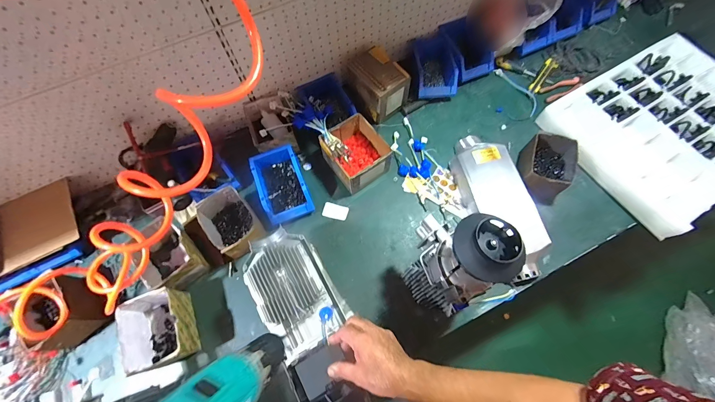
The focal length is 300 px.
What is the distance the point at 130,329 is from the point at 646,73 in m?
1.465

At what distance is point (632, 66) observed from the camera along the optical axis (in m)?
0.883

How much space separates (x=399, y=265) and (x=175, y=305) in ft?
1.679

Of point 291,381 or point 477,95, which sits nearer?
point 291,381

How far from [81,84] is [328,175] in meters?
0.556

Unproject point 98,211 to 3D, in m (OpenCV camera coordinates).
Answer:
(-0.669, 0.026, 0.788)

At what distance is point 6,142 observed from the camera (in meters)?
0.637

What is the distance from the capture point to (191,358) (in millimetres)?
693

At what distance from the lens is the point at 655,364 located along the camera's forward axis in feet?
4.105

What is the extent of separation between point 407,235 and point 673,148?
2.453 feet

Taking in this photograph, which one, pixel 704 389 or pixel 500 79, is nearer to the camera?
pixel 500 79

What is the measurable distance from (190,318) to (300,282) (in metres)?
0.317

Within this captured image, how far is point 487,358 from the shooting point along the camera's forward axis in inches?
54.51

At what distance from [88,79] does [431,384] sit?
0.824 meters

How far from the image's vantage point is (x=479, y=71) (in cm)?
93.4

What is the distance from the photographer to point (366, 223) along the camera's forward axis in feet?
2.634

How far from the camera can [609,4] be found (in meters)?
0.992

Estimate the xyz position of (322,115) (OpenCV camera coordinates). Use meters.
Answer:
(-0.091, -0.224, 0.798)

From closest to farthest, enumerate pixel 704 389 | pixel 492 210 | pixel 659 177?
pixel 492 210 → pixel 659 177 → pixel 704 389

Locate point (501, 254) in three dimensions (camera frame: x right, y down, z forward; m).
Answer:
(0.214, 0.079, 0.451)

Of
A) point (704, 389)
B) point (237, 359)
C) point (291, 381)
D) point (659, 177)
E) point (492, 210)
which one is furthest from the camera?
point (704, 389)

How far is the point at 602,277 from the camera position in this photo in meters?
1.355

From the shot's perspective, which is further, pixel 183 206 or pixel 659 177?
pixel 659 177
